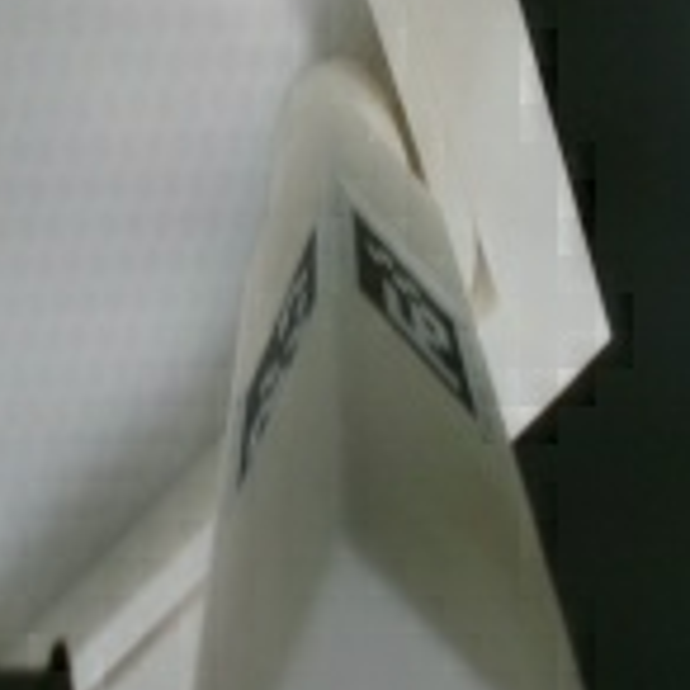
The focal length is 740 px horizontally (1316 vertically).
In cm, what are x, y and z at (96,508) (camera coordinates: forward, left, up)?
(20.4, 6.8, -2.5)

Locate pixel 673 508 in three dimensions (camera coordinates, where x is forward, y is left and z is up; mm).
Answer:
(219, -95, -27)

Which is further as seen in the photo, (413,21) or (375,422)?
(413,21)

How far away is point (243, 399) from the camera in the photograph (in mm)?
118

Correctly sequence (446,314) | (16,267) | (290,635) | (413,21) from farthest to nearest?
(16,267) → (413,21) → (446,314) → (290,635)

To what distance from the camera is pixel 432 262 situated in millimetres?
133

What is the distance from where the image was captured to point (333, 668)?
64 millimetres

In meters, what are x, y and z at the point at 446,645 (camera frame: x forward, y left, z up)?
(0.065, -0.009, -0.015)

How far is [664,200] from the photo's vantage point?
0.20m

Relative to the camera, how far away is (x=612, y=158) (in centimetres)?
19.4

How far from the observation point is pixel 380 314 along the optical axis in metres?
0.10

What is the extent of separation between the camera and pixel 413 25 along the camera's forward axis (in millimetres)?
159

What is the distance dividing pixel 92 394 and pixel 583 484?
13.7 cm

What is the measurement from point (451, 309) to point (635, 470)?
0.12m

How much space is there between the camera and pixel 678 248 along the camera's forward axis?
0.20m

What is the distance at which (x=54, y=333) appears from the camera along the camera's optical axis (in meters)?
0.19

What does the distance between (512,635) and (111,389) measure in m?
0.15

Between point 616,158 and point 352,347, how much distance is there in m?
0.13

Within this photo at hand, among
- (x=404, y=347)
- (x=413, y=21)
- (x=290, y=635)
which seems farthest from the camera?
(x=413, y=21)

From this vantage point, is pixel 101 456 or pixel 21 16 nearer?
pixel 21 16

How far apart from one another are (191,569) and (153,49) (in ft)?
0.24

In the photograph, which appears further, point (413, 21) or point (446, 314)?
point (413, 21)

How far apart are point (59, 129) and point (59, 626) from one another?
0.250 ft
